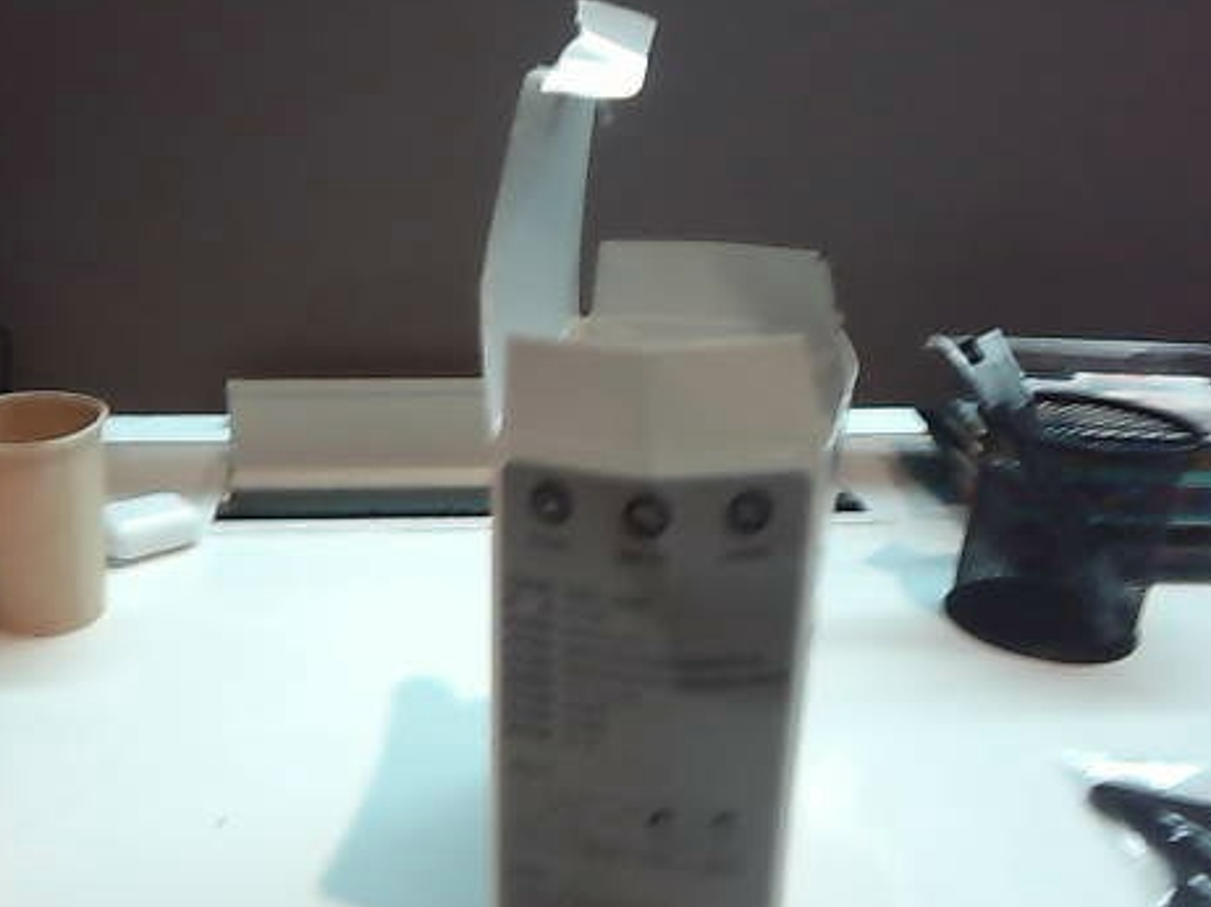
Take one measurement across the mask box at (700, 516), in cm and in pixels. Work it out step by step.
Actual size ≈ 7.5 cm
Edges: (494, 491), (819, 531)
Size in pixels = √((819 - 494)² + (531 - 491)²) = 327 px
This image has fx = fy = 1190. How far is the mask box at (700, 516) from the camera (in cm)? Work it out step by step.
Distance from the camera = focal length · actual size / size in pixels = 1190 · 7.5 / 327 = 27.3 cm
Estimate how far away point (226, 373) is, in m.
0.751
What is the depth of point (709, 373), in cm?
25.4
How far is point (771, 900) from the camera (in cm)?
31.4
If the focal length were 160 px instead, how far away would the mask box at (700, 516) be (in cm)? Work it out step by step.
Distance from the camera = focal length · actual size / size in pixels = 160 · 7.5 / 327 = 3.7 cm
